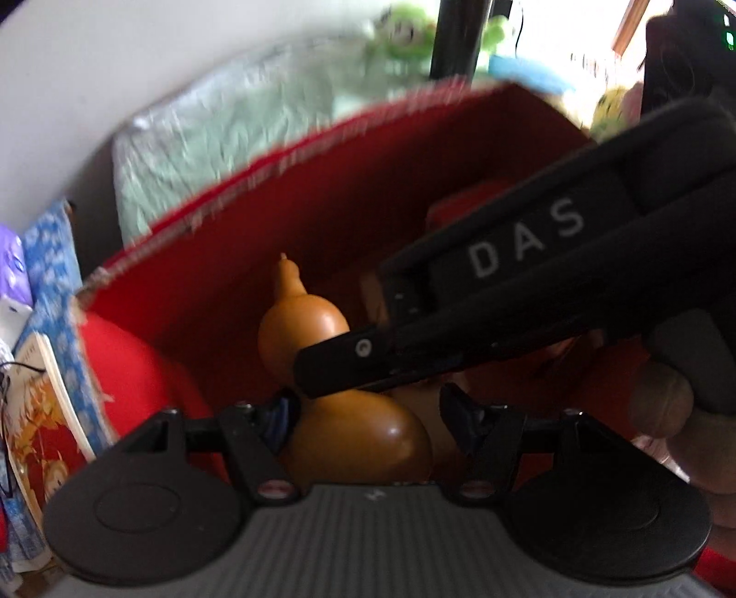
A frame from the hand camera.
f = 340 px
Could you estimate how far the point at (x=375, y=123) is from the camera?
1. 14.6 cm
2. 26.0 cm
1
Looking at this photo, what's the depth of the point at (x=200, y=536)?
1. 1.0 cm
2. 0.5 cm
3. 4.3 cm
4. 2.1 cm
3
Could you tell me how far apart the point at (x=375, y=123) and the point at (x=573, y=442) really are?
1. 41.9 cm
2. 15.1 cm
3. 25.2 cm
2
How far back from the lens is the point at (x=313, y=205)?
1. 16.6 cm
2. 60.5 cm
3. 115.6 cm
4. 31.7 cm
1
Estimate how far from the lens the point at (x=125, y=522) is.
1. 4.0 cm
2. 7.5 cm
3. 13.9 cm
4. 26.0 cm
1
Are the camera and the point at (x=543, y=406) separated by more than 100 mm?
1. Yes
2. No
1
